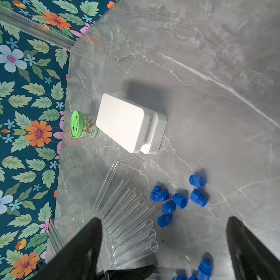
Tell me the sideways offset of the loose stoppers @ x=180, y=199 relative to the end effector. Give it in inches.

1.1 to the right

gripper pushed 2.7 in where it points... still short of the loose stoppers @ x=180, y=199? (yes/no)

yes

